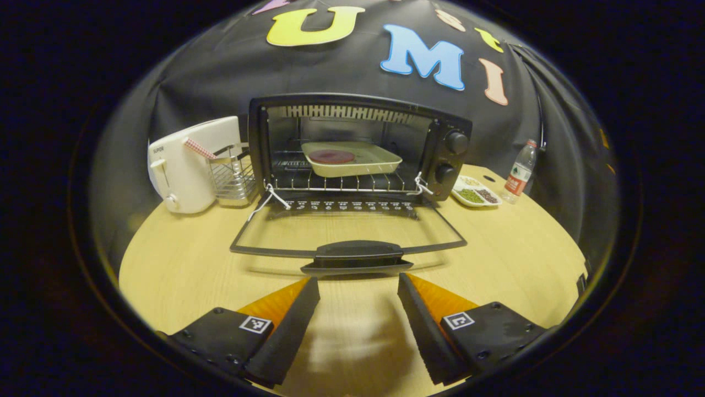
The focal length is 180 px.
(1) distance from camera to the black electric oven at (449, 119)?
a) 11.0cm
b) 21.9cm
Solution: b)
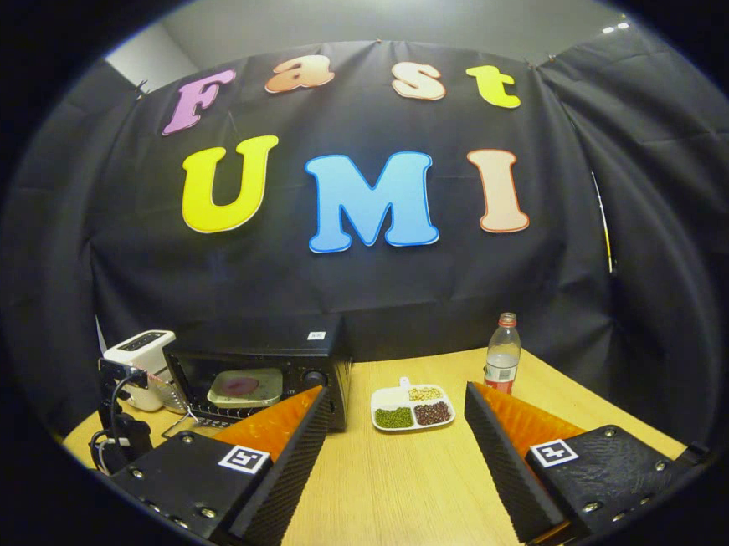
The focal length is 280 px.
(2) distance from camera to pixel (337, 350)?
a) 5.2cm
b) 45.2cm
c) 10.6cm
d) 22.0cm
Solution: b)
